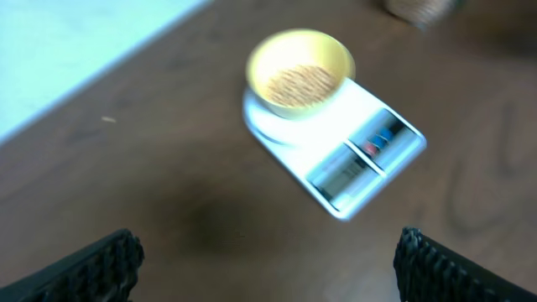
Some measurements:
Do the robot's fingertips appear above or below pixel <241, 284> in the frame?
Above

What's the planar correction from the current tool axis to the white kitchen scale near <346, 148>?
9.1 centimeters right, 7.0 centimeters down

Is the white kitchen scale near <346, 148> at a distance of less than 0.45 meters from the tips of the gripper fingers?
Yes

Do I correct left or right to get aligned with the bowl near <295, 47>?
Right

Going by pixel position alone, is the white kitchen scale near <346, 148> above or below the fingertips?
Above

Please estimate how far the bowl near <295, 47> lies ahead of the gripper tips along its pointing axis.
Approximately 30.7 centimeters

